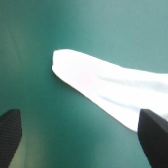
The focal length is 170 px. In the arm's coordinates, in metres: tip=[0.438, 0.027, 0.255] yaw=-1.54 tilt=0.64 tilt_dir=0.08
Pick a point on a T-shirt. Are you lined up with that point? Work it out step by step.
T-shirt: at (108, 87)
Going straight down, the gripper lands at: (84, 123)
Error right in the picture: about 0.045 m
Error up in the picture: about 0.059 m
Picture right, in the arm's axes = (cos(yaw), sin(yaw)) = (cos(-1.54), sin(-1.54)) = (0.031, -1.000)
Picture up, in the arm's axes = (-sin(yaw), cos(yaw)) = (1.000, 0.031)
Move = error right * picture right + error up * picture up = 0.045 * (0.031, -1.000) + 0.059 * (1.000, 0.031) = (0.060, -0.043) m
Goal = tip + move = (0.438, 0.027) + (0.060, -0.043) = (0.498, -0.016) m
Length of the move = sqrt(0.060^2 + (-0.043)^2) = 0.074 m
Lined up (within 0.02 m)? 0.074 >= 0.02, so no
